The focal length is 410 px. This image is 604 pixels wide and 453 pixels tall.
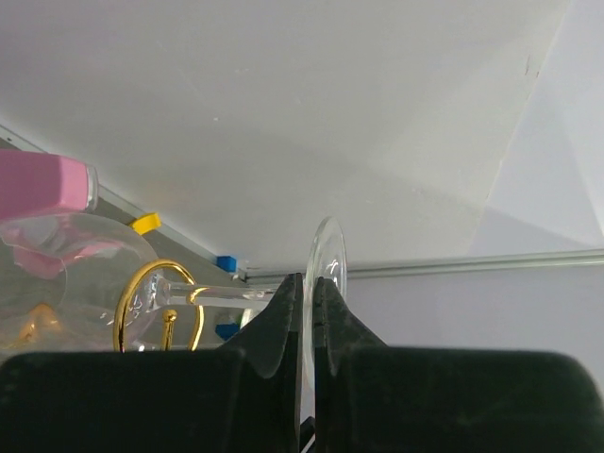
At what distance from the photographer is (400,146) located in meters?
0.535

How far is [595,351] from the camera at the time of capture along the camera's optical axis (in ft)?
2.970

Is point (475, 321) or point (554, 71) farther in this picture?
point (475, 321)

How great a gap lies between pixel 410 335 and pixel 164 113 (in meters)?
0.811

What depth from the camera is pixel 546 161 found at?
22.66 inches

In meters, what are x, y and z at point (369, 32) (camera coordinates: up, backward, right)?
(0.172, -0.359, 0.060)

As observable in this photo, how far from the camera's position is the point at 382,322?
1.051 m

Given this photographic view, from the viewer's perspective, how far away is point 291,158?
22.08 inches

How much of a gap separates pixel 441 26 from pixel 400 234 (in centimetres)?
53.5

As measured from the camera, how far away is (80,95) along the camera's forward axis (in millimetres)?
435

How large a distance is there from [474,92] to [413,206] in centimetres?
30.2

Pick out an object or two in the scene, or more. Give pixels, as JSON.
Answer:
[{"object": "wine glass", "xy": [229, 293]}]

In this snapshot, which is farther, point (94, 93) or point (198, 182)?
point (198, 182)

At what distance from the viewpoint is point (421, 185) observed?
25.09 inches

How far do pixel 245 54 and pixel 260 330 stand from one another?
349mm

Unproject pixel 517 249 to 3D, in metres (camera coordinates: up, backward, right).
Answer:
(-0.055, -0.952, 0.514)

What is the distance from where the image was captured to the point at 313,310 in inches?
4.03

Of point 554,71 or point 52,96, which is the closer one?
point 554,71
